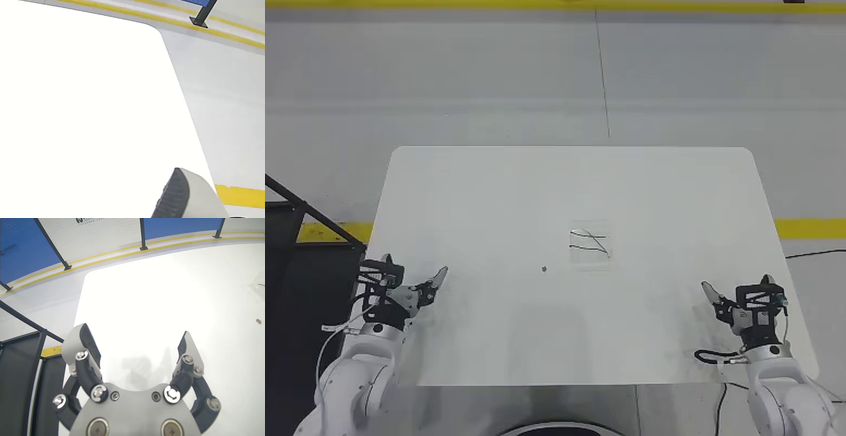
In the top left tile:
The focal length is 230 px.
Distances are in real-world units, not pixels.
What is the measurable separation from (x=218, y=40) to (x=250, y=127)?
1066 millimetres

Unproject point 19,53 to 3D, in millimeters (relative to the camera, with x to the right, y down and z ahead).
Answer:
(-156, -80, 311)

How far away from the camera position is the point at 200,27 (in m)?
2.482

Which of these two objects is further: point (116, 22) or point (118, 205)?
point (116, 22)

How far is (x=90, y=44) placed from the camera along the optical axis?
38.6cm

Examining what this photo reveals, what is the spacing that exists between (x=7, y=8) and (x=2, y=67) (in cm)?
16.3

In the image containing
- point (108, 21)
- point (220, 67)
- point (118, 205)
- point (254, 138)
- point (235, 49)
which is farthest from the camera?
point (235, 49)

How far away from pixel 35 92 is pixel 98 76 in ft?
0.317

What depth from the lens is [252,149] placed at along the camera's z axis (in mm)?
1536

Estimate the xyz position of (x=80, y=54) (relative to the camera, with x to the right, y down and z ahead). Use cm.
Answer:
(-7.8, -8.0, 35.7)

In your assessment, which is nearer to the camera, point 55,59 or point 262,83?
point 55,59

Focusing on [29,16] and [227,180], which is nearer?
[29,16]

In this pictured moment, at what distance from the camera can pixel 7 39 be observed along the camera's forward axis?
325 millimetres

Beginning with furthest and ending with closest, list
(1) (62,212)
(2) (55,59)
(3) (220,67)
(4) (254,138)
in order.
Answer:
(3) (220,67)
(4) (254,138)
(2) (55,59)
(1) (62,212)

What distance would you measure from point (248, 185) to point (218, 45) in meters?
1.399

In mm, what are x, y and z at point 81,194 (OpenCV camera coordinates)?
(-46, 79, 200)

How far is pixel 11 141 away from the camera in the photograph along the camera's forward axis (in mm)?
209

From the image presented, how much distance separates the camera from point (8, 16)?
36.9 centimetres

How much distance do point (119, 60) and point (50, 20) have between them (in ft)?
0.461

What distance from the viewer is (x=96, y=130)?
26.2 cm

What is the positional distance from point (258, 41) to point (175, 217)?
9.345 ft

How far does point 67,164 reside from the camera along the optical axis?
0.709 feet

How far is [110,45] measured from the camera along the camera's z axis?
40.4 centimetres
